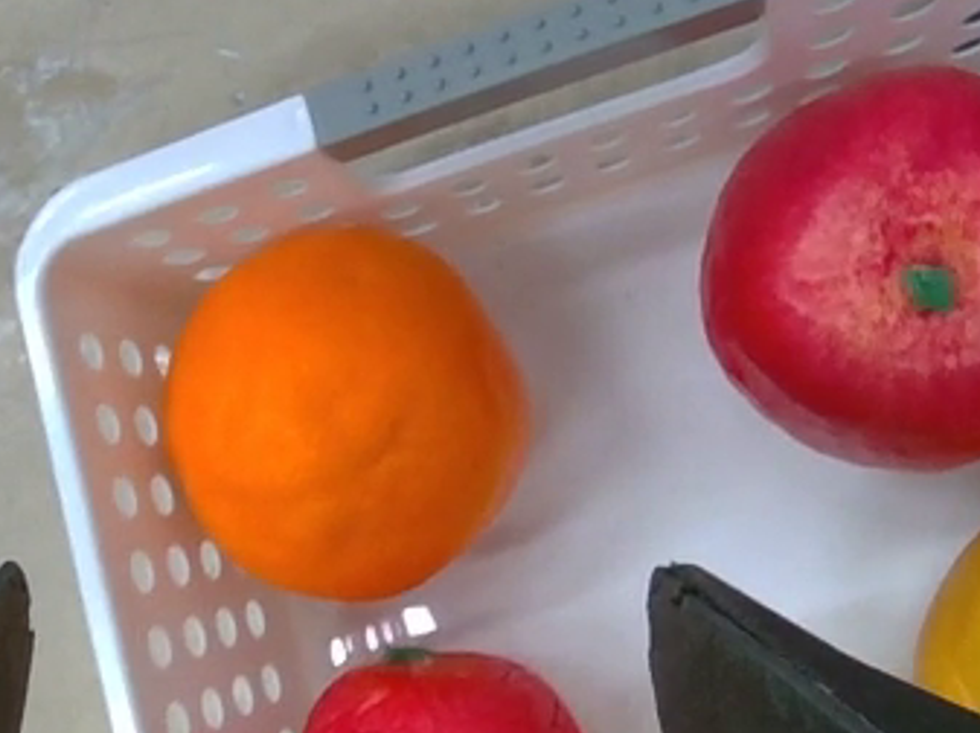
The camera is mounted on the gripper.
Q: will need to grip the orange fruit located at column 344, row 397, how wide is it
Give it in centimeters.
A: 6.8 cm
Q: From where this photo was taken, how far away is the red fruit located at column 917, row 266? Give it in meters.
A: 0.207 m
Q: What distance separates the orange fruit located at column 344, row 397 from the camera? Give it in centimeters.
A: 23.0 cm
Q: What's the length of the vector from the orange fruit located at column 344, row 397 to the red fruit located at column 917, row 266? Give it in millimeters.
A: 100 mm
